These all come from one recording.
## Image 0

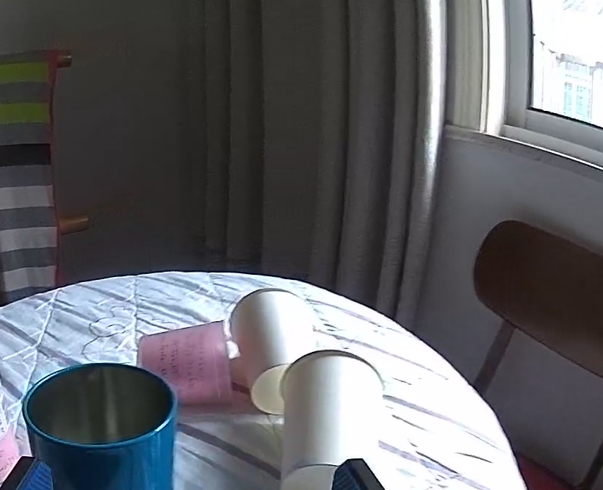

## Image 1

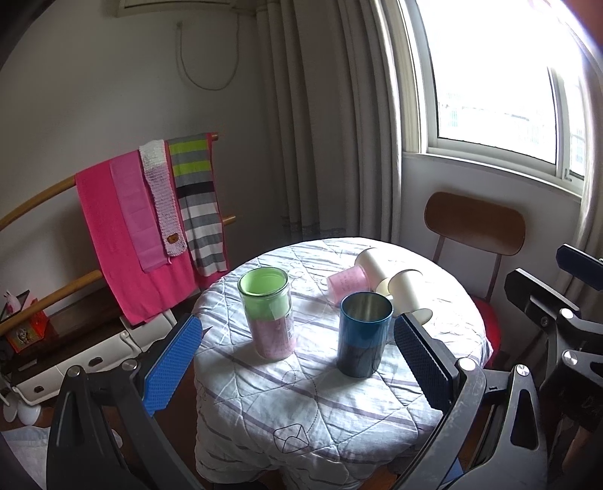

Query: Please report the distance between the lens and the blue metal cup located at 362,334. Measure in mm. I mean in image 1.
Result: 248 mm
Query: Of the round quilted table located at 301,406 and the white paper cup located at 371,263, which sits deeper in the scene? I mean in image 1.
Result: the white paper cup
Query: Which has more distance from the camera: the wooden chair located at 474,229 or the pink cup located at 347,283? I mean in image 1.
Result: the wooden chair
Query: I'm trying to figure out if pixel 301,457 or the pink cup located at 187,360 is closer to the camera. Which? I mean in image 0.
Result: pixel 301,457
